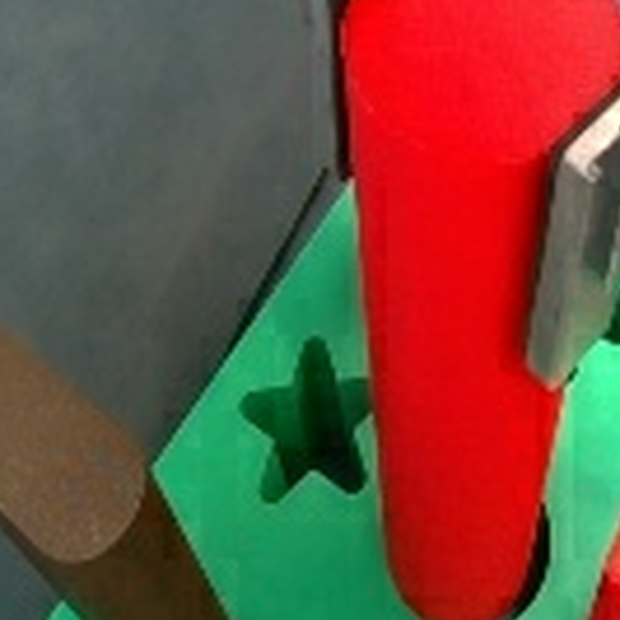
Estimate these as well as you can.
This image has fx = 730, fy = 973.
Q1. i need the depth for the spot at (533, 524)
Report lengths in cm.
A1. 20.0 cm.

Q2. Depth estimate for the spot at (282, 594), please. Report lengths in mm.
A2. 244 mm.

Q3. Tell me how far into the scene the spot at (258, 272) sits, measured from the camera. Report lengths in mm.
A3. 373 mm.

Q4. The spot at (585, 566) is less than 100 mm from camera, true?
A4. No.

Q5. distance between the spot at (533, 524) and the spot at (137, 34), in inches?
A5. 10.0 in.

